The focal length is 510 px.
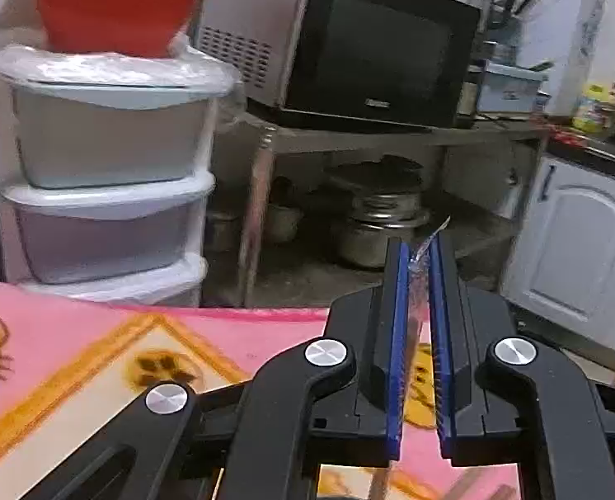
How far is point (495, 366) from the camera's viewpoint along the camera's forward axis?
0.250 feet

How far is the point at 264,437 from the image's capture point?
0.230ft

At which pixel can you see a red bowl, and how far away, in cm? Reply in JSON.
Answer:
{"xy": [115, 14], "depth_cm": 60.3}

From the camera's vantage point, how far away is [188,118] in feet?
2.351

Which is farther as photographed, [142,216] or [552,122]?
[552,122]

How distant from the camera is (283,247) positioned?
1.207 metres

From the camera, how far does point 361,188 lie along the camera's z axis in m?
1.120

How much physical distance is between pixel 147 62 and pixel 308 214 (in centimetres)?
68.9

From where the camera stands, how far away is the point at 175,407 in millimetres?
78

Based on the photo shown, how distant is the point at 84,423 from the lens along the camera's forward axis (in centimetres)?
46.5

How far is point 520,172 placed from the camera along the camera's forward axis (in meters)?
1.647

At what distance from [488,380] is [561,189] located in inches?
67.14

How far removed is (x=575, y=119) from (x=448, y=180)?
0.647 meters

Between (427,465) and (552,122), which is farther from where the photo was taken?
(552,122)

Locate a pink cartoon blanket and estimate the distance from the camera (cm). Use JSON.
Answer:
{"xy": [40, 402], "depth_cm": 47.1}

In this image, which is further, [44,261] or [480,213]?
[480,213]

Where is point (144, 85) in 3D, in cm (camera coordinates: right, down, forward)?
(-21.5, -19.7, 60.5)

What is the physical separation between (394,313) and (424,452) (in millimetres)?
487

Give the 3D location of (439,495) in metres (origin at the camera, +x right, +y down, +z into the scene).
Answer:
(0.118, 0.255, 0.463)
